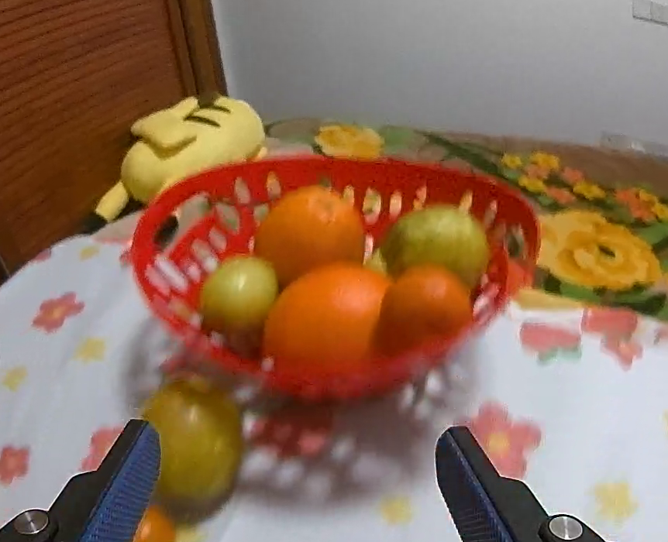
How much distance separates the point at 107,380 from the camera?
313 mm

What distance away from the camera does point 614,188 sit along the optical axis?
1042 millimetres

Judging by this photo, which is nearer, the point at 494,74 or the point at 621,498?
the point at 621,498

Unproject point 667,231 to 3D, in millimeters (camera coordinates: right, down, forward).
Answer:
(755, -103, 886)

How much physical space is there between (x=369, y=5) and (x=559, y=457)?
6.499ft

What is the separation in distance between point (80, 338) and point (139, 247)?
140 millimetres

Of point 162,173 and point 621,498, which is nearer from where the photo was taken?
point 621,498

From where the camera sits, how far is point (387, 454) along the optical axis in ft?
0.845

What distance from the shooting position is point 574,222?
935 mm

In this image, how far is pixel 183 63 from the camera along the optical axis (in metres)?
1.158

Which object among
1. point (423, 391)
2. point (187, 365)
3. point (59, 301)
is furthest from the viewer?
point (59, 301)

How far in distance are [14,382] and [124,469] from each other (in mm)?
308

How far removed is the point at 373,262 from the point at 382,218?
6.0cm

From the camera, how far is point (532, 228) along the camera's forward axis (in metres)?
0.252

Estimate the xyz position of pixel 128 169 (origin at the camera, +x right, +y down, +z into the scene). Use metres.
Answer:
(-0.446, -0.230, 0.964)

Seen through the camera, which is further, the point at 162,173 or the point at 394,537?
the point at 162,173

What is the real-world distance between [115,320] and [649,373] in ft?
1.368

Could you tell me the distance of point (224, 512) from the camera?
0.230 m

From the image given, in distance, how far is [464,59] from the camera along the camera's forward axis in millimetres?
1806

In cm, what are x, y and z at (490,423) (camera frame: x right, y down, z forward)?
(9.6, 9.1, 26.8)

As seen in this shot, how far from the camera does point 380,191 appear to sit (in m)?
0.377

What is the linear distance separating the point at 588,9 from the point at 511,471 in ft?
6.261

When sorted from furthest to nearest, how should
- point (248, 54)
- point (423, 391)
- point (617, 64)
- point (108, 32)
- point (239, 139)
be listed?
point (248, 54) > point (617, 64) > point (239, 139) > point (108, 32) > point (423, 391)
